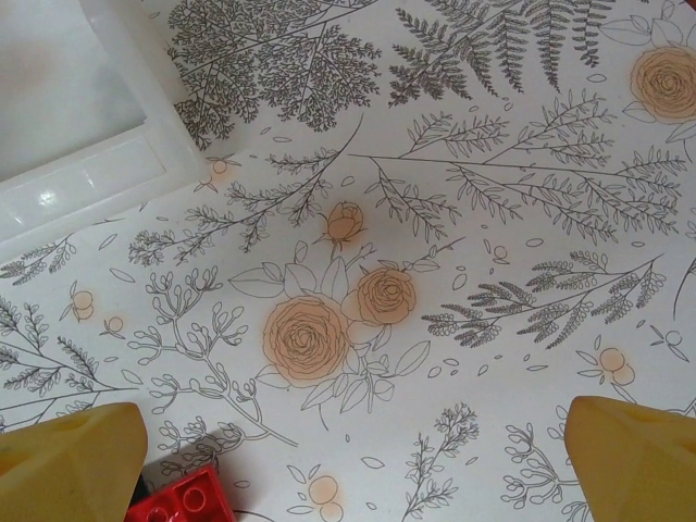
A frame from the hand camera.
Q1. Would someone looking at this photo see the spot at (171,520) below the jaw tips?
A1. Yes

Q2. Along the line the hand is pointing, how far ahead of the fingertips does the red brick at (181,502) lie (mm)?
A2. 41 millimeters

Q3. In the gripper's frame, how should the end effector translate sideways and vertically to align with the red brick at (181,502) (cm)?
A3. Left 6.8 centimeters, down 8.5 centimeters

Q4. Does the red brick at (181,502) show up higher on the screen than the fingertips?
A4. No

